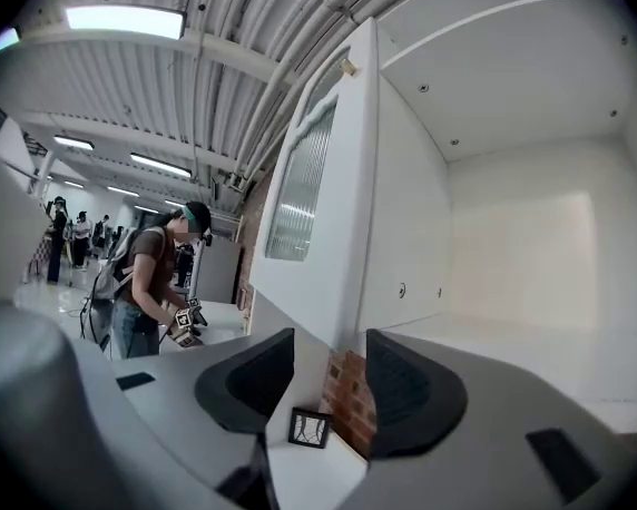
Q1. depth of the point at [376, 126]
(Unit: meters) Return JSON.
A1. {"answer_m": 0.124}

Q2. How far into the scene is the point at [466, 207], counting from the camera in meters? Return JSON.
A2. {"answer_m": 0.236}

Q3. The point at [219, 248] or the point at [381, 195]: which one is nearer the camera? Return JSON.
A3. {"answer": "point at [381, 195]"}

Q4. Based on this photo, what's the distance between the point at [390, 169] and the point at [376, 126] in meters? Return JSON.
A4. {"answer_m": 0.043}

